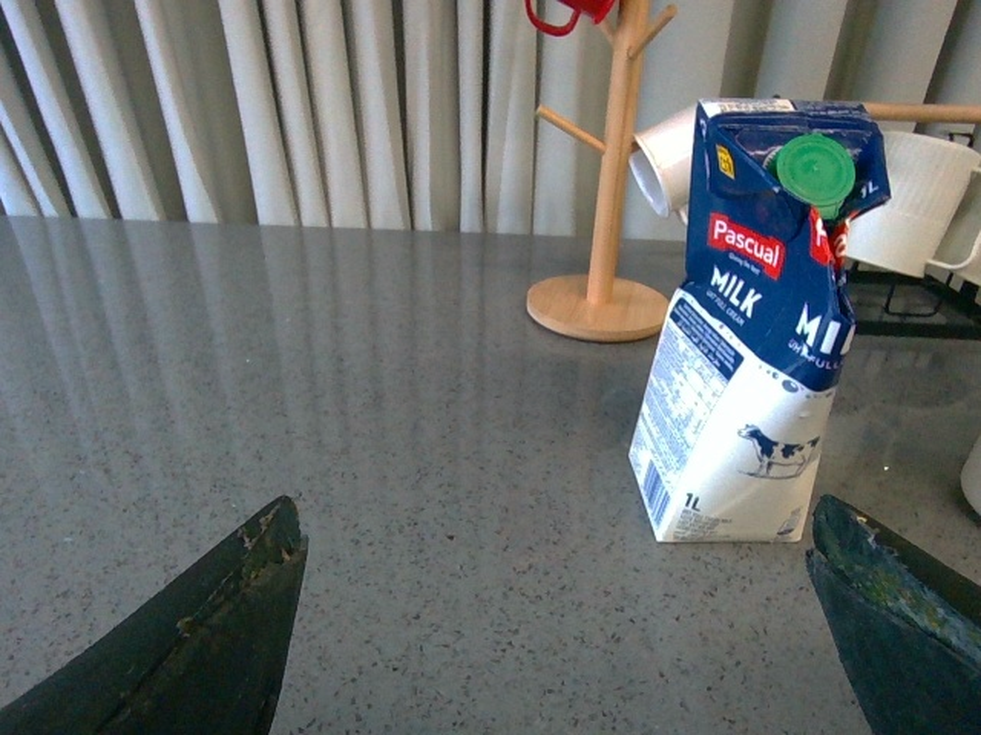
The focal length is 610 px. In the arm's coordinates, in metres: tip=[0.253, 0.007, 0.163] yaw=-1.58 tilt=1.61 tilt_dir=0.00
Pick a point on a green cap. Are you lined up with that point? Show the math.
Green cap: pixel (816, 167)
Going straight down, the gripper lands: below the picture
Offset right in the picture ~ 0.110 m
Offset up in the picture ~ 0.154 m
Picture right, in the arm's axes = (cos(yaw), sin(yaw)) = (cos(-1.58), sin(-1.58)) = (-0.009, -1.000)
Picture up, in the arm's axes = (-sin(yaw), cos(yaw)) = (1.000, -0.009)
Move = offset right * picture right + offset up * picture up = 0.110 * (-0.009, -1.000) + 0.154 * (1.000, -0.009) = (0.153, -0.111) m
New position = tip + move = (0.253, 0.007) + (0.153, -0.111) = (0.406, -0.104) m
Length of the move = sqrt(0.153**2 + (-0.111)**2) = 0.189 m
Lined up (within 0.02 m)? 0.189 >= 0.02, so no
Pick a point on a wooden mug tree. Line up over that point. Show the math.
Wooden mug tree: pixel (598, 307)
Going straight down, the gripper lands: below the picture
Offset right in the picture ~ 0.089 m
Offset up in the picture ~ 0.420 m
Picture right, in the arm's axes = (cos(yaw), sin(yaw)) = (cos(-1.58), sin(-1.58)) = (-0.009, -1.000)
Picture up, in the arm's axes = (-sin(yaw), cos(yaw)) = (1.000, -0.009)
Move = offset right * picture right + offset up * picture up = 0.089 * (-0.009, -1.000) + 0.420 * (1.000, -0.009) = (0.419, -0.093) m
New position = tip + move = (0.253, 0.007) + (0.419, -0.093) = (0.672, -0.086) m
Length of the move = sqrt(0.419**2 + (-0.093)**2) = 0.429 m
Lined up to begin with (within 0.02 m)? 0.429 >= 0.02, so no
